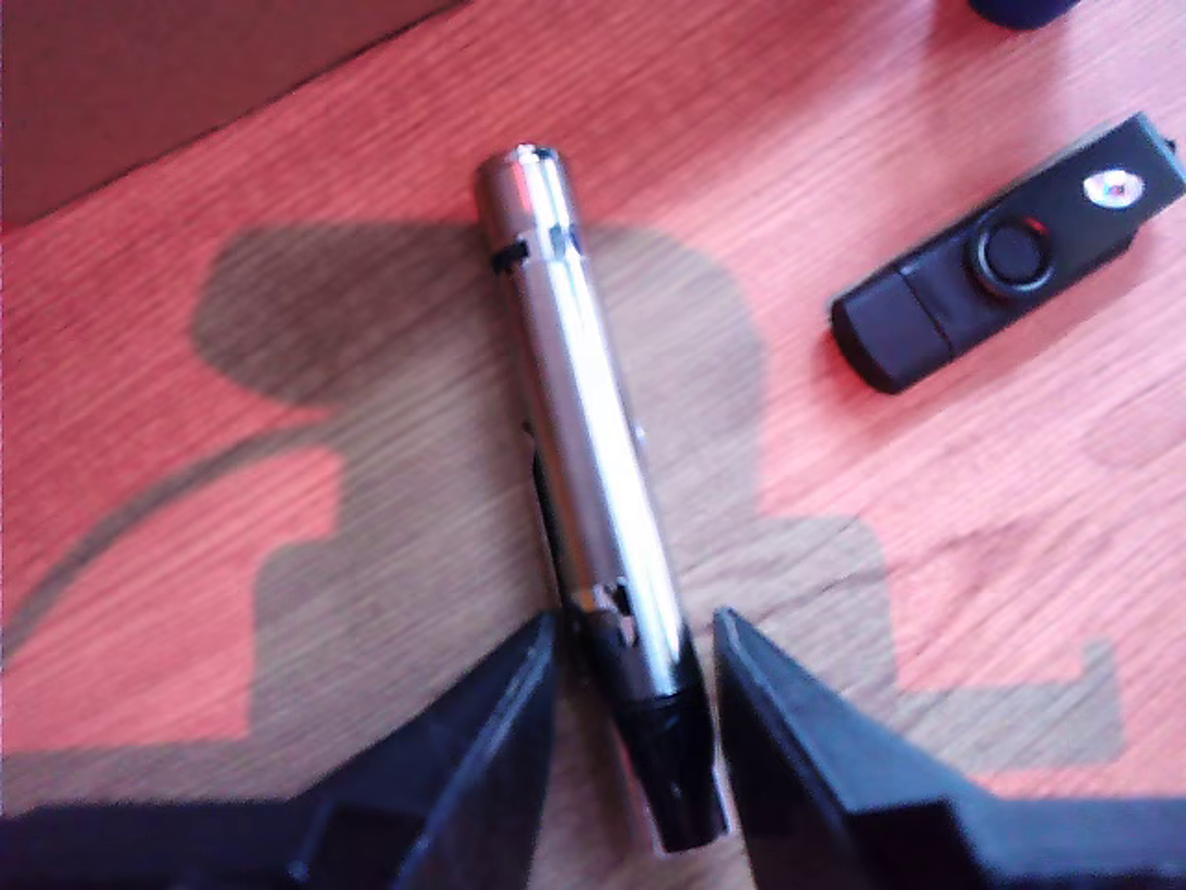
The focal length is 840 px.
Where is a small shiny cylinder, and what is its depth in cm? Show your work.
Position in the image: (606, 547)
Endpoints: (503, 154), (688, 847)
Apparent size = √((688 - 503)² + (847 - 154)²) = 717 px
Actual size ≈ 10.9 cm
Depth = focal length · actual size / apparent size = 840 · 10.9 / 717 = 12.8 cm
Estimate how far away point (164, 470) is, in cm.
13.7
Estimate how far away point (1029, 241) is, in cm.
14.3
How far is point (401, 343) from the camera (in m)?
0.142
